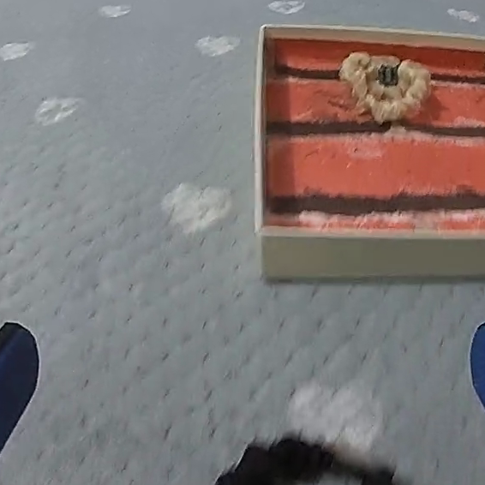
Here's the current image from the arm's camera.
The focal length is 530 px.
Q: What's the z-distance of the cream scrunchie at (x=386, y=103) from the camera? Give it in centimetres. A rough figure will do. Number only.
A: 36
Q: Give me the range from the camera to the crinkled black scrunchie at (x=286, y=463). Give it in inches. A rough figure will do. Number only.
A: 7
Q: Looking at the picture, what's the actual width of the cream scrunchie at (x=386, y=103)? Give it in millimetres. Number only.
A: 57
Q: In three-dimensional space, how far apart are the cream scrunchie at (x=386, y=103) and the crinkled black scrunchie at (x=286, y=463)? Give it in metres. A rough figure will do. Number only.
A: 0.26
